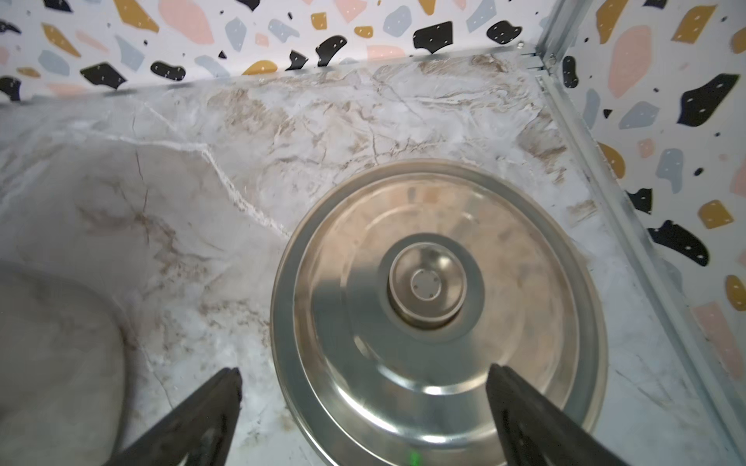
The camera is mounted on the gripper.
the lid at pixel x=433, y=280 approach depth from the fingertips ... 112 mm
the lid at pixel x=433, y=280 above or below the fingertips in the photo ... above
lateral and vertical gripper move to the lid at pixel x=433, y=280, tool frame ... right by 53 mm, down by 41 mm
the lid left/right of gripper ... right
